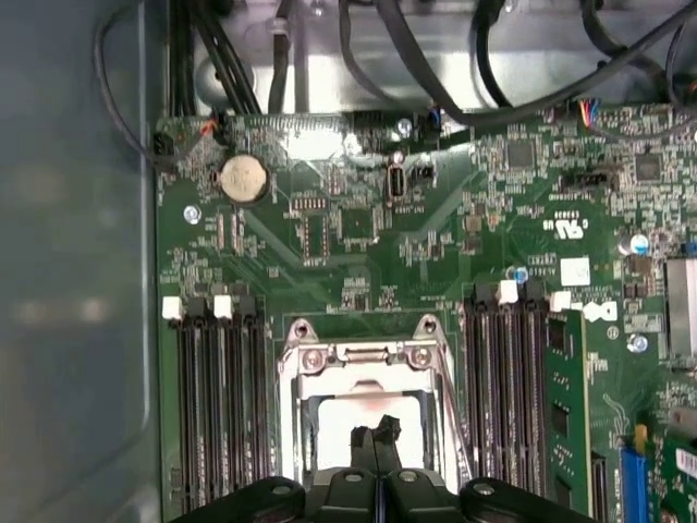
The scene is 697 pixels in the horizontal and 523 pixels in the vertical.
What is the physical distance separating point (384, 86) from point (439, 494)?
17.5cm

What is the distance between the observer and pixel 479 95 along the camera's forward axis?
0.208m

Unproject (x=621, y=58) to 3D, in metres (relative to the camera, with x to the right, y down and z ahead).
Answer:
(0.114, -0.087, 0.177)

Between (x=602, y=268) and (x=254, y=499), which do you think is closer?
(x=254, y=499)

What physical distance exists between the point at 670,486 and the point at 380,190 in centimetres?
16.6

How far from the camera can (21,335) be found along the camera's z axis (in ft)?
0.369

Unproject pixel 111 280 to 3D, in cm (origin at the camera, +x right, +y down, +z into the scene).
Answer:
(-8.7, 0.5, 15.9)

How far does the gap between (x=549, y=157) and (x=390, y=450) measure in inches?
5.68

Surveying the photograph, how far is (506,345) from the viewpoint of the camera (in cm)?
18.7

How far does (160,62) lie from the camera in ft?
0.663

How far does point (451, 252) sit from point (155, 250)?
13.1 cm

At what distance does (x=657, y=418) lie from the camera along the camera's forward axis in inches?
7.52

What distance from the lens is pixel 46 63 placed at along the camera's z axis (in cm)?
12.7

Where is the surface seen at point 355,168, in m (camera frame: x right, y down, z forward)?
(0.004, -0.044, 0.193)

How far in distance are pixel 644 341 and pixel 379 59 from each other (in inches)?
7.01

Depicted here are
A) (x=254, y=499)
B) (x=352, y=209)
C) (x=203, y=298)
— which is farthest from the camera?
(x=352, y=209)

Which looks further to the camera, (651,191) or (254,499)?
(651,191)

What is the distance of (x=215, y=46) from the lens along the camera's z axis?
0.661ft

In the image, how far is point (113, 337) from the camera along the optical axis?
0.158m

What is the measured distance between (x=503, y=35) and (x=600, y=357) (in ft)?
0.523

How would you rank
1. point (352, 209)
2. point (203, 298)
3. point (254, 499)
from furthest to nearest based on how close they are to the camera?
point (352, 209), point (203, 298), point (254, 499)

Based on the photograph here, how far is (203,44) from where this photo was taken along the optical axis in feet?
0.689
